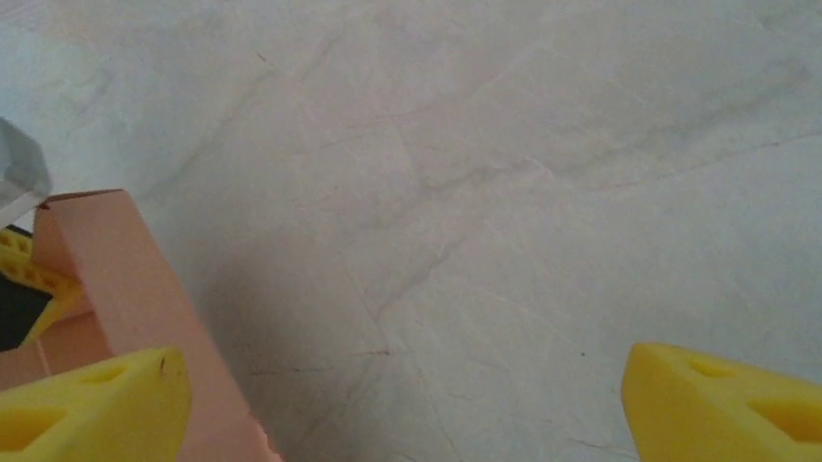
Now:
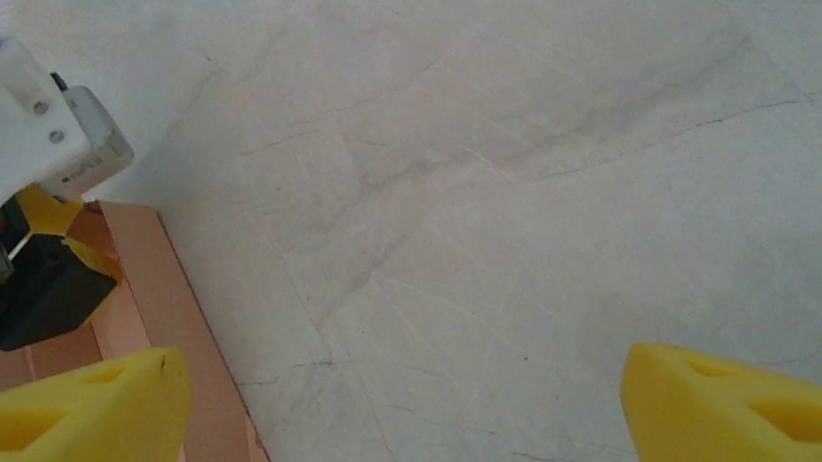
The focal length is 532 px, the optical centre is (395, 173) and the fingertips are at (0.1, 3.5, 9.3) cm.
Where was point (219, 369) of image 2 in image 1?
[273, 356]
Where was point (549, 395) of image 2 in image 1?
[605, 388]
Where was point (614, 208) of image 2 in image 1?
[672, 220]
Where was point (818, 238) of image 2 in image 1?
out of view
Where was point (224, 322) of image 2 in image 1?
[279, 311]
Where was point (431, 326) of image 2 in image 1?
[490, 321]
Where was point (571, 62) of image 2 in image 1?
[633, 82]
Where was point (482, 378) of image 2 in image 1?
[540, 371]
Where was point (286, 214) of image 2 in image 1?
[344, 211]
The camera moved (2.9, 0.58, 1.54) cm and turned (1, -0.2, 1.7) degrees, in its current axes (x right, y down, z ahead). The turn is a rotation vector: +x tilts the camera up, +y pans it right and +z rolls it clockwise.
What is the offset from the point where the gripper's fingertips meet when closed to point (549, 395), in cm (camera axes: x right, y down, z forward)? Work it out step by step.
In image 1: (605, 388)
Lens distortion: small
Without the rotation = (605, 388) rotated by (-1, 0.2, -1.7) degrees = (615, 393)
Disparity in x = 615 − 549 = 66 px
Pixels from centre = 615 − 395 = 220 px
Depth = (focal length × move right − pixels from centre × move ahead) / disparity = (532 × 2.9 − 220 × 1.54) / 66 = (1542.8 − 338.8) / 66 = 1204 / 66 = 18.2 cm
Right of the camera = (x − centre x) × depth / focal length = (549 − 395) × 18.2 / 532 = 5.3 cm
Down from the camera = (y − centre y) × depth / focal length = (395 − 173) × 18.2 / 532 = 7.6 cm
Offset = (right, down, depth) − fingertips = (5.3, 7.6, 18.2) − (0.1, 3.5, 9.3) = (5.2, 4.1, 8.9) cm
If I closed now, would that point be between the fingertips? no
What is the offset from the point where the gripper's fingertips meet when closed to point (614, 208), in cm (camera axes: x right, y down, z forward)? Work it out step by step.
In image 1: (672, 220)
Lens distortion: small
Without the rotation = (672, 220) rotated by (-1, 0.2, -1.7) degrees = (676, 221)
Disparity in x = 676 − 614 = 62 px
Pixels from centre = 676 − 395 = 281 px
Depth = (focal length × move right − pixels from centre × move ahead) / disparity = (532 × 2.9 − 281 × 1.54) / 62 = (1542.8 − 432.74) / 62 = 1110.06 / 62 = 17.9 cm
Right of the camera = (x − centre x) × depth / focal length = (614 − 395) × 17.9 / 532 = 7.4 cm
Down from the camera = (y − centre y) × depth / focal length = (208 − 173) × 17.9 / 532 = 1.2 cm
Offset = (right, down, depth) − fingertips = (7.4, 1.2, 17.9) − (0.1, 3.5, 9.3) = (7.3, -2.3, 8.6) cm
If I closed now, would that point be between the fingertips? no
